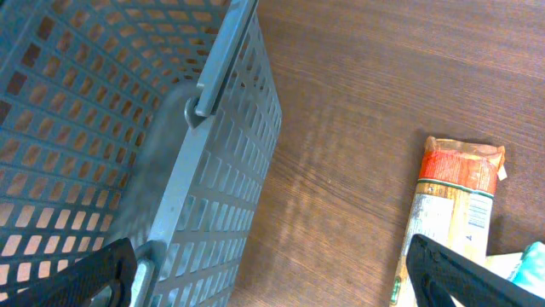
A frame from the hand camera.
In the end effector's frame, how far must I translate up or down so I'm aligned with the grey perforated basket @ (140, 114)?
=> down: 2.7 inches
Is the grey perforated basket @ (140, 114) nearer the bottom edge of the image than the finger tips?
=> no
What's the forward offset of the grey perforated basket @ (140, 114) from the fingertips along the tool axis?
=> approx. 14.3 inches
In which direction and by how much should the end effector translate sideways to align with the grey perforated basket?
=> left: 8.6 inches
